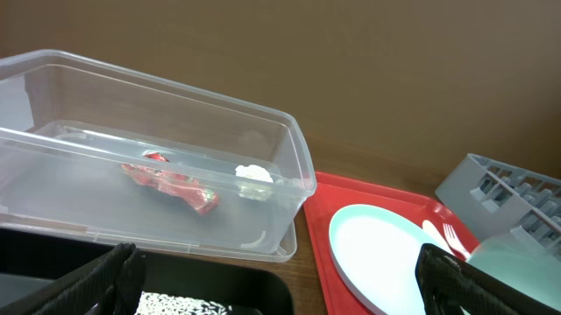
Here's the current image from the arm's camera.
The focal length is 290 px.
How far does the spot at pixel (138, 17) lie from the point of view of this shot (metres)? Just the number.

0.492

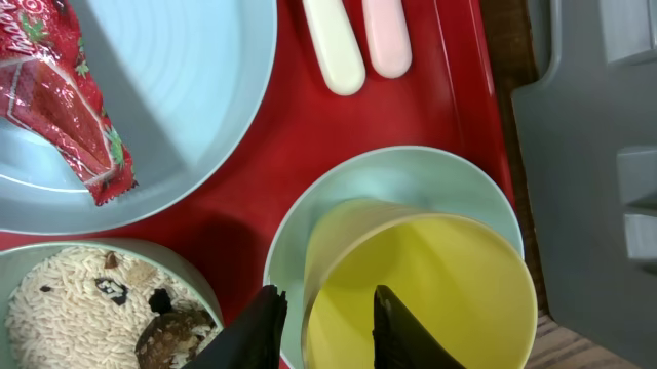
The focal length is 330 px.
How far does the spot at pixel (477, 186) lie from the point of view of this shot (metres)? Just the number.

0.153

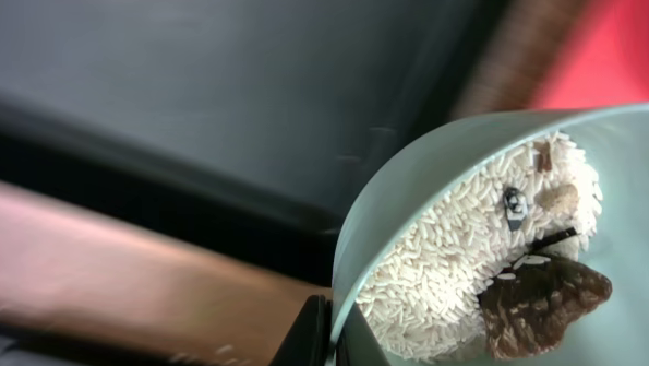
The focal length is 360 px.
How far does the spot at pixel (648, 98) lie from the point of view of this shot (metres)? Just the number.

0.194

